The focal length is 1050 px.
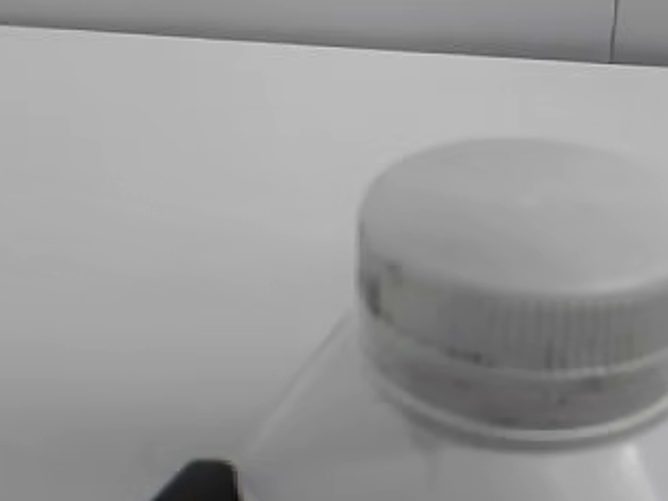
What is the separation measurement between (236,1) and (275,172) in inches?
6.43

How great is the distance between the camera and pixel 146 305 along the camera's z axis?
0.362m

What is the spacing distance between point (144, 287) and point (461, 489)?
0.940 feet

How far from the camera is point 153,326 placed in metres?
0.351

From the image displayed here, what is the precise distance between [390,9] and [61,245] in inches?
9.38

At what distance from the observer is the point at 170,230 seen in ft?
1.330

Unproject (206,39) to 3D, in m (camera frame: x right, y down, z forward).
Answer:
(-0.068, -0.115, 0.586)

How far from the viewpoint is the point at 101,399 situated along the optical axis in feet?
1.052

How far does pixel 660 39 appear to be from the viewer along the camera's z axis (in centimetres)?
53.8

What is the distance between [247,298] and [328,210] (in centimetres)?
6.6

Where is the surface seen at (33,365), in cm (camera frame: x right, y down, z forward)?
(-9.0, 3.5, 33.6)

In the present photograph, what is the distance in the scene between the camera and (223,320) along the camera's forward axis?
35.3 cm

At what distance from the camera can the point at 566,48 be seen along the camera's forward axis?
549 millimetres

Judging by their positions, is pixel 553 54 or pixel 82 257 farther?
pixel 553 54

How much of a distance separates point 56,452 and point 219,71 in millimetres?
286

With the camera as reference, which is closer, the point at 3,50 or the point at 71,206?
the point at 71,206

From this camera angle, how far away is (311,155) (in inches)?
18.04

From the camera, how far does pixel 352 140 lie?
47.0 cm

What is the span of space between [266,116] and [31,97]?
4.48 inches

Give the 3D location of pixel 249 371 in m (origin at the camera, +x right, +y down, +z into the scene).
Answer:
(-0.025, 0.037, 0.328)

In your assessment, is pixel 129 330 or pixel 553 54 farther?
pixel 553 54
